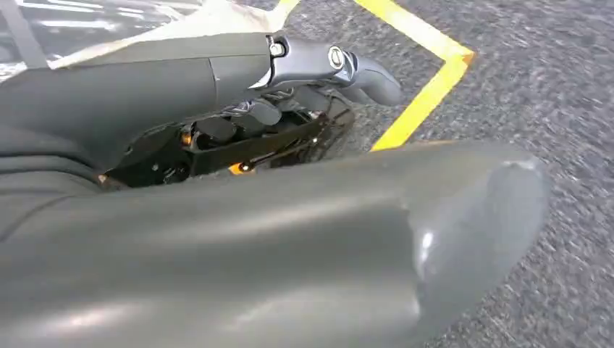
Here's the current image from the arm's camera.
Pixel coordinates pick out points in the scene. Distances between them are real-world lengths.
how far apart the spot at pixel 565,90 and the spot at pixel 303,22
Tell me briefly.
Around 53.8 cm.
Please give distance of the spot at pixel 465,69 from the spot at pixel 591,261. Answer in a sentence.
They're about 39.0 cm apart.
Depth to the spot at pixel 584,249, please. Tell me briefly.
Depth: 50.3 cm.
